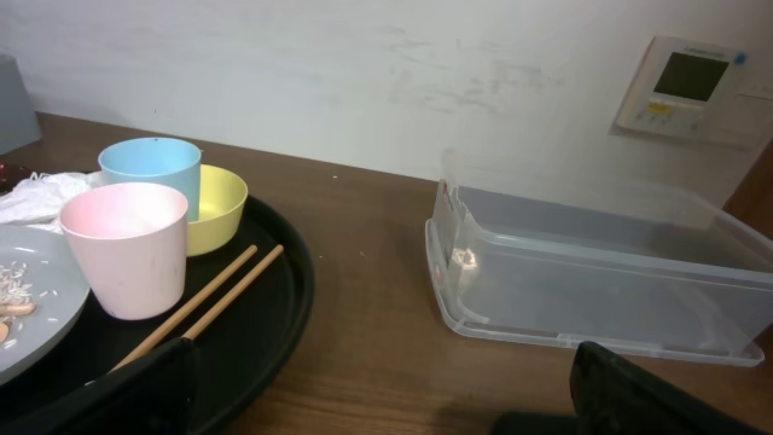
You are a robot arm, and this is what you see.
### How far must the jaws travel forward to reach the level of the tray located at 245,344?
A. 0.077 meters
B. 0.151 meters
B

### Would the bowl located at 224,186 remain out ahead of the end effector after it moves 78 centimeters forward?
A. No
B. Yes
A

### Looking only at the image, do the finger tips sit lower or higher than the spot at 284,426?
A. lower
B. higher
B

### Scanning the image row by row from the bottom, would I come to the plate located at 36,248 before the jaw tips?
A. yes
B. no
B

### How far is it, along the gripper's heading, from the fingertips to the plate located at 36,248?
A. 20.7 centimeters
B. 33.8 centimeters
A

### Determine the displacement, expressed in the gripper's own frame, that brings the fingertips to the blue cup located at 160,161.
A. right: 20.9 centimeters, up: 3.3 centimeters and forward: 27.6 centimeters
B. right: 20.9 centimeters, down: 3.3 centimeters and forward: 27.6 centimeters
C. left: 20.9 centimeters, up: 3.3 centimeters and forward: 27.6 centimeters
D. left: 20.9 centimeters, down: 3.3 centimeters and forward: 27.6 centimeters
D

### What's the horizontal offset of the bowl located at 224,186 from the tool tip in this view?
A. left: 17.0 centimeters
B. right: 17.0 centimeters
A

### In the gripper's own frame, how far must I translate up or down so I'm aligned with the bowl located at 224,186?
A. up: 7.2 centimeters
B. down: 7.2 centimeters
B

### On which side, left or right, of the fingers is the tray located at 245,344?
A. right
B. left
B

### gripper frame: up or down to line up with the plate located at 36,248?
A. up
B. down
B

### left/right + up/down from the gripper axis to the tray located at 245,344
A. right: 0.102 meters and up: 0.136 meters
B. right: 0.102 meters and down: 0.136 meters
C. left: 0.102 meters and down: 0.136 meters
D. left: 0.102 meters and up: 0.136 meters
C

